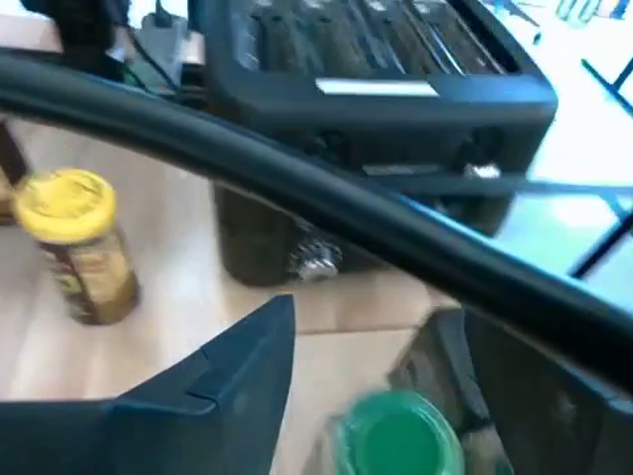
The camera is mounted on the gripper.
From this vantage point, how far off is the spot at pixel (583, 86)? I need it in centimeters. around 275.7 cm
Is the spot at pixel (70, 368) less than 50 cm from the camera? yes
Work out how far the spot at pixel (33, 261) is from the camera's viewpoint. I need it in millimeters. around 339 mm
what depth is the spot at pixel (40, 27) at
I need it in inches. around 21.6 in
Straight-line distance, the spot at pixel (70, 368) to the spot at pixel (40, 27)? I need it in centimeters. around 47.0 cm
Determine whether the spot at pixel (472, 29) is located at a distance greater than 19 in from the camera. no
